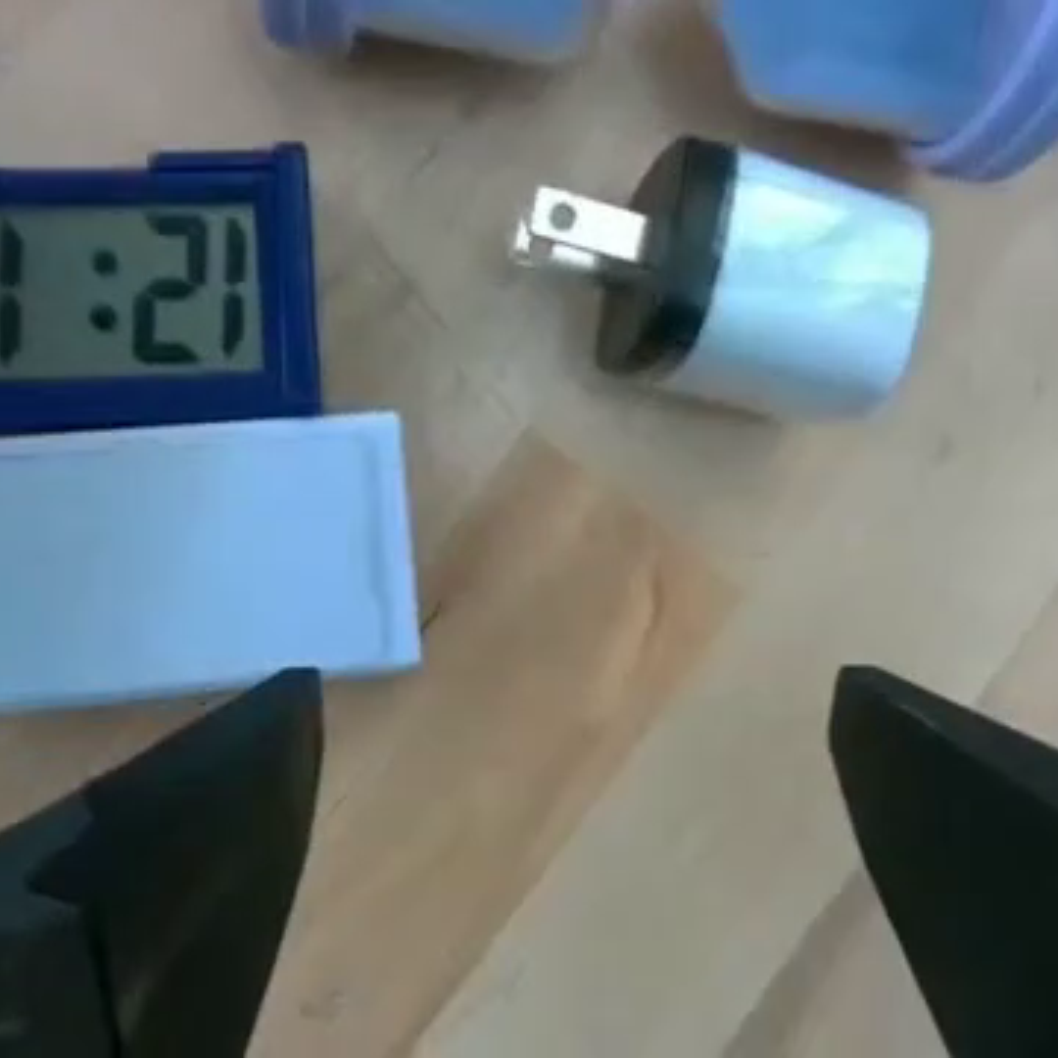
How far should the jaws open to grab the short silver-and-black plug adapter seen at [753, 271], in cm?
3.0
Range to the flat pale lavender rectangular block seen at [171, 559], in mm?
120
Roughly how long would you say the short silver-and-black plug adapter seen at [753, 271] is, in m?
0.052
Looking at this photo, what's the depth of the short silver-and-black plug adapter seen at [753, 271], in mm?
115
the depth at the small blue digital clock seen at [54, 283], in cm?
11.7
